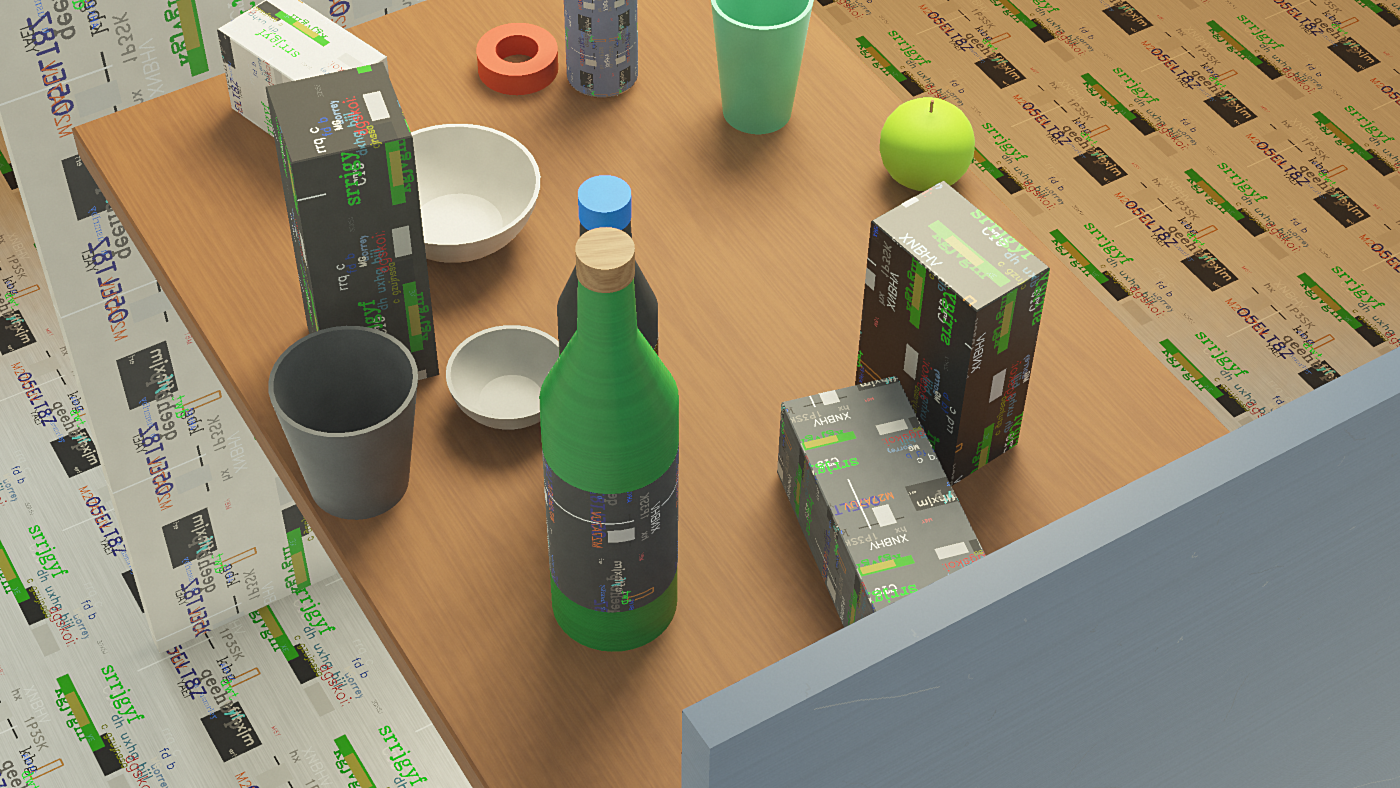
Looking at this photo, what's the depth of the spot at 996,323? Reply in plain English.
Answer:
Relative to the camera, the spot at 996,323 sits at a depth of 1.32 m.
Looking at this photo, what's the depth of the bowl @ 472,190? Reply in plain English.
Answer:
Relative to the camera, the bowl @ 472,190 sits at a depth of 1.58 m.
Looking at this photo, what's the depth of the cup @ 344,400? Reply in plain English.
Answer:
Relative to the camera, the cup @ 344,400 sits at a depth of 1.41 m.
